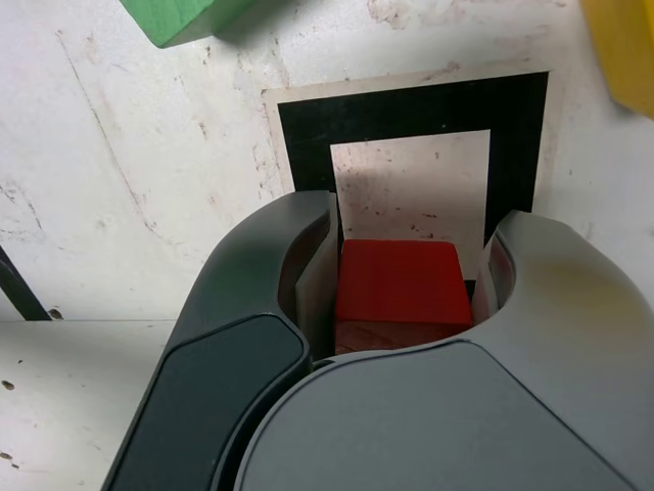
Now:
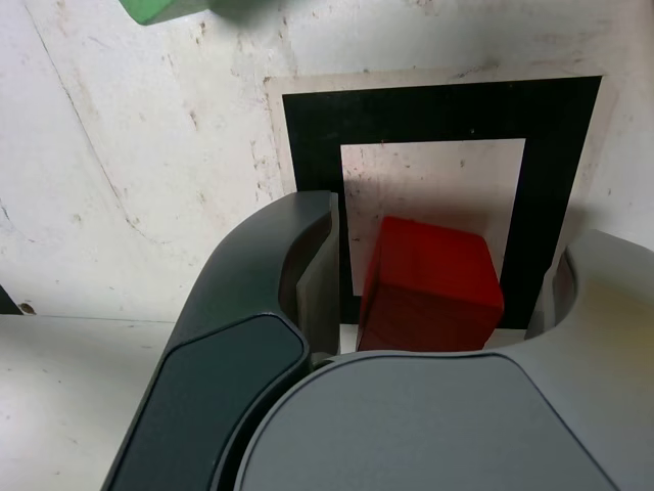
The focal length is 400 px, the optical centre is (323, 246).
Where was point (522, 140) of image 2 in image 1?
[487, 131]
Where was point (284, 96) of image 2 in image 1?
[279, 105]
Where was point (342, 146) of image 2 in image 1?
[332, 146]
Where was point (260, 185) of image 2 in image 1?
[262, 185]
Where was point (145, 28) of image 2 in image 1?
[161, 53]
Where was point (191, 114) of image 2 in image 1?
[200, 125]
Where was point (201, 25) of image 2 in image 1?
[207, 48]
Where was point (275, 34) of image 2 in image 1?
[269, 52]
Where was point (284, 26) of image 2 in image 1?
[276, 45]
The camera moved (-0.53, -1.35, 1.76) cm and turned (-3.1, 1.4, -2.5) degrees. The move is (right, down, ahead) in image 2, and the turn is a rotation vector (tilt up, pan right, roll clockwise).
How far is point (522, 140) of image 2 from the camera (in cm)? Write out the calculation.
In image 1: (487, 131)
Lens distortion: small
Without the rotation = (487, 131) rotated by (3.1, -1.4, 2.5) degrees = (484, 116)
Disparity in x = 484 - 522 = -38 px
Pixels from centre = 484 - 323 = 161 px
Depth = (focal length × move right - pixels from centre × move ahead) / disparity = (400 × (-0.53) - 161 × 1.76) / (-38) = (-212 - 283.36) / (-38) = -495.36 / (-38) = 13.0 cm
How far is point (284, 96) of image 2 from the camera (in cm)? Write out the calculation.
In image 1: (279, 105)
Lens distortion: small
Without the rotation = (279, 105) rotated by (3.1, -1.4, 2.5) degrees = (275, 78)
Disparity in y = 78 - 96 = -18 px
Pixels from centre = 78 - 246 = -168 px
Depth = (focal length × move down - pixels from centre × move ahead) / disparity = (400 × (-1.35) - (-168) × 1.76) / (-18) = (-540 - (-295.68)) / (-18) = -244.32 / (-18) = 13.6 cm
